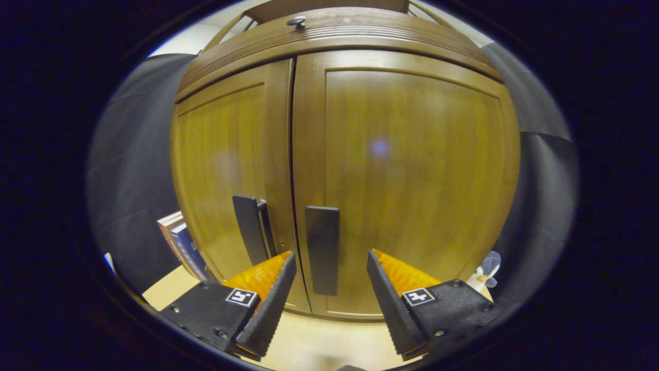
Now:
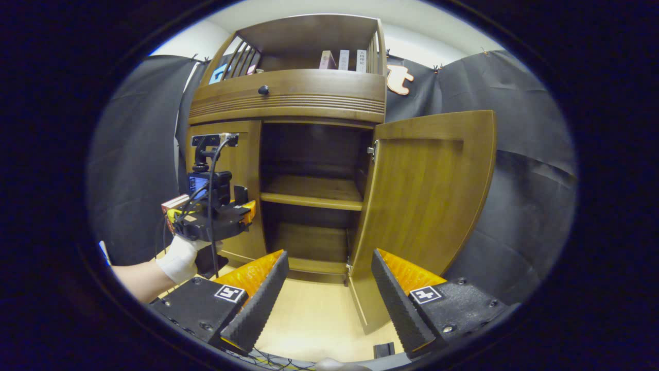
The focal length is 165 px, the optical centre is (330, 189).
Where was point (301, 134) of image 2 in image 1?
hidden
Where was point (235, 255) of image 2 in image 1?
hidden
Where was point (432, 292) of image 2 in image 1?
on the gripper
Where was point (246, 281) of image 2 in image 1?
on the gripper
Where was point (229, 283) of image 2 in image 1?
on the gripper
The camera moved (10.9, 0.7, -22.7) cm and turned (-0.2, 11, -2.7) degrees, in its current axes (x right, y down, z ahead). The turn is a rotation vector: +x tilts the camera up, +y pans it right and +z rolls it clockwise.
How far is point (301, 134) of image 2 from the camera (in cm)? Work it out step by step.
In image 1: hidden, so can't triangulate
Estimated depth ~ 72.1 cm
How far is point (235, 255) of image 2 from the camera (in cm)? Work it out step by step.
In image 1: hidden, so can't triangulate
Estimated depth ~ 47.1 cm
